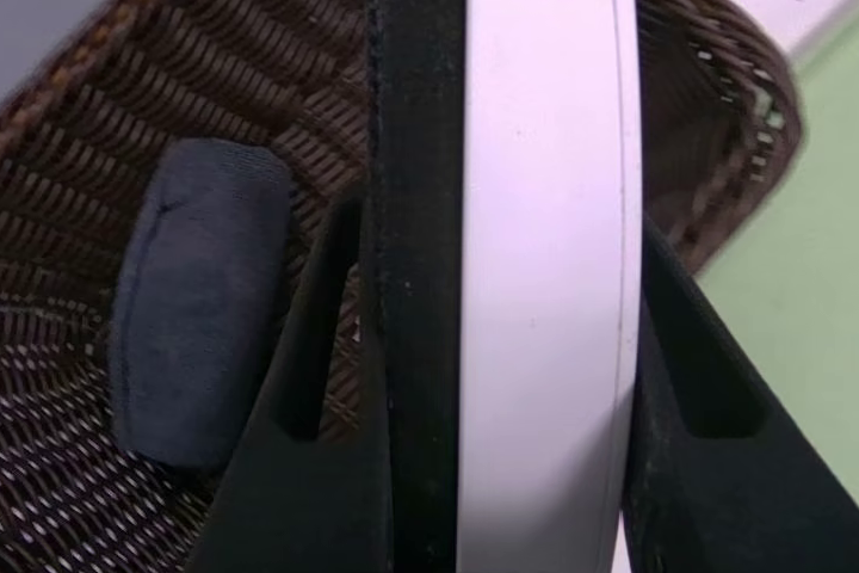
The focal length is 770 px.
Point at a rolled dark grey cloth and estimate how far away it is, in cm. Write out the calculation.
Pixel: (197, 301)
Edge pixels: (162, 466), (237, 144)
Size in the image = √((237 − 162)² + (466 − 144)²) = 331 px
Actual size ≈ 12.3 cm
Depth = focal length × actual size ÷ size in the image = 770 × 12.3 ÷ 331 = 28.6 cm
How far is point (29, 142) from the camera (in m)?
0.270
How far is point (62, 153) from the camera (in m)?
0.283
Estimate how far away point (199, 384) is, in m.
0.284
